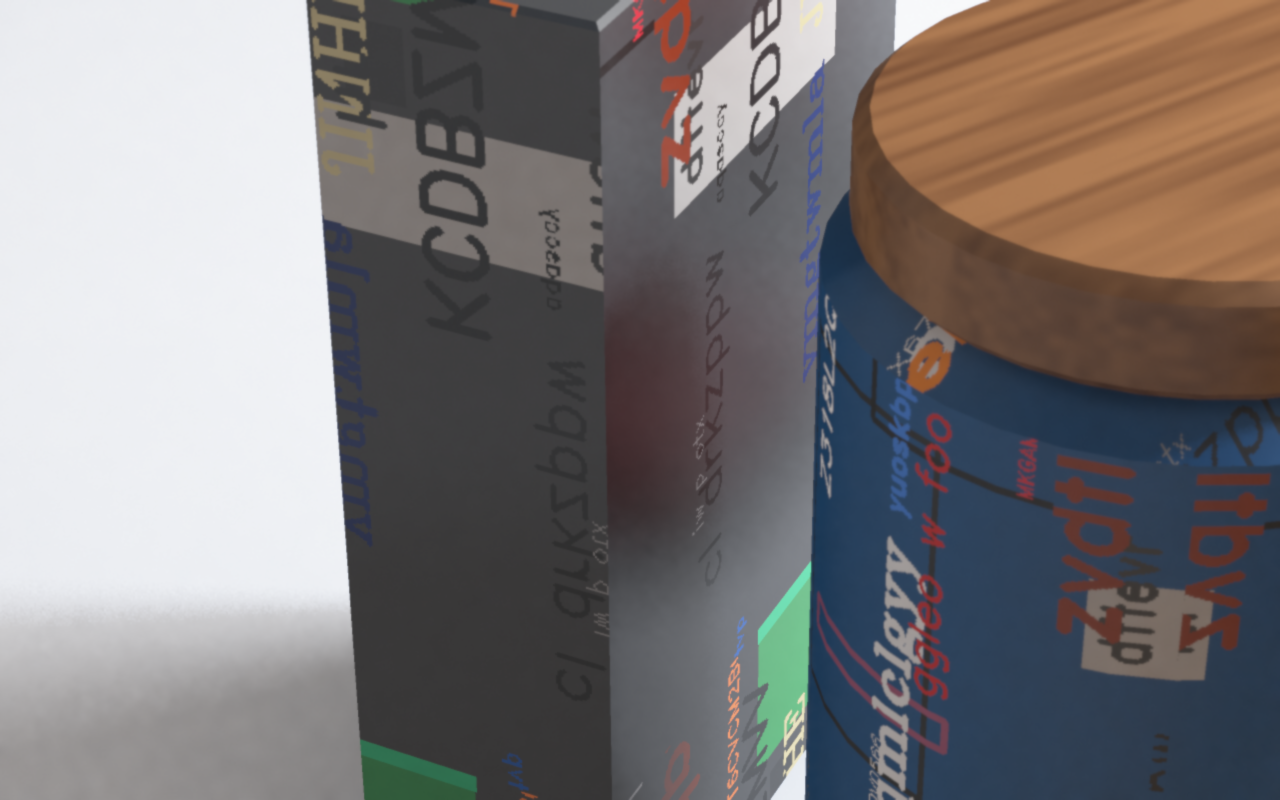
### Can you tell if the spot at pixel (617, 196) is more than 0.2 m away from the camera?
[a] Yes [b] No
a

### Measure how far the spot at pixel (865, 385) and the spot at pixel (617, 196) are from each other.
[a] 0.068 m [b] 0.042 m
b

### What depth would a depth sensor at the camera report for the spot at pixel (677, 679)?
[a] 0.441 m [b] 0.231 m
a

